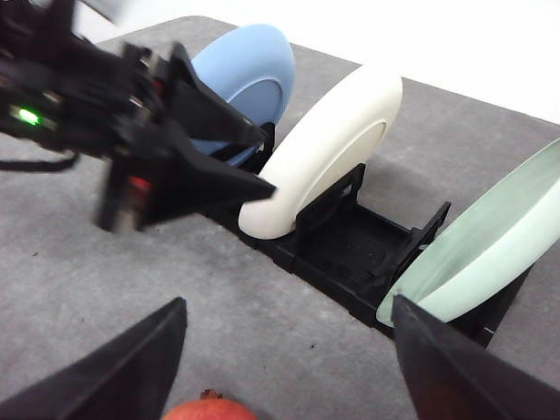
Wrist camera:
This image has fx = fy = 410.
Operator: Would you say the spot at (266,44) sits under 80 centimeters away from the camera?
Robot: Yes
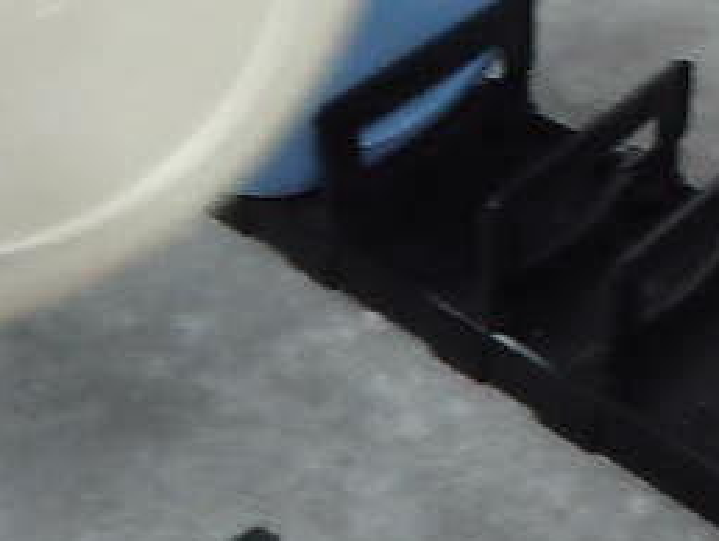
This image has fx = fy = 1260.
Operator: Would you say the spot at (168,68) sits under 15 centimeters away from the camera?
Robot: No
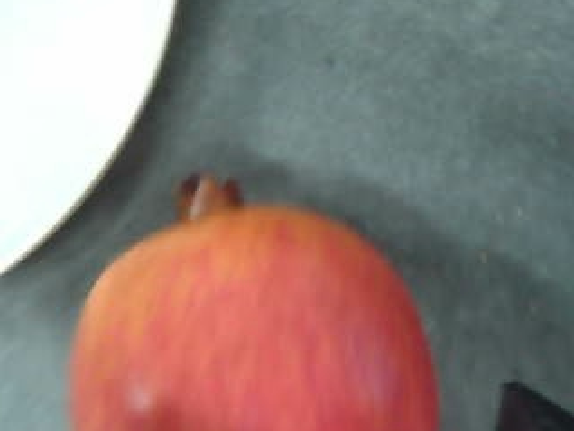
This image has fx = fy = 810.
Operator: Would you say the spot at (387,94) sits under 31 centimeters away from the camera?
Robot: Yes
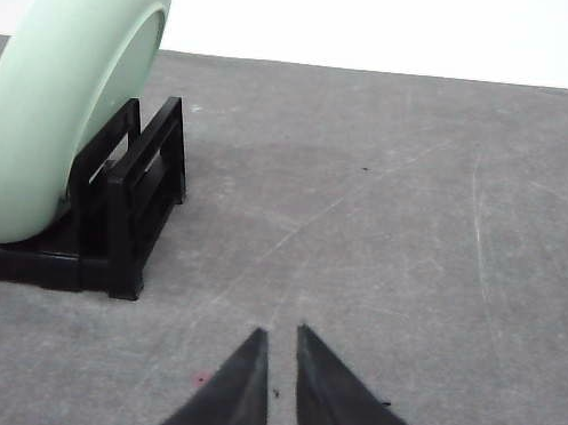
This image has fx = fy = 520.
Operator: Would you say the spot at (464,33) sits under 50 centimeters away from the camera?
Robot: No
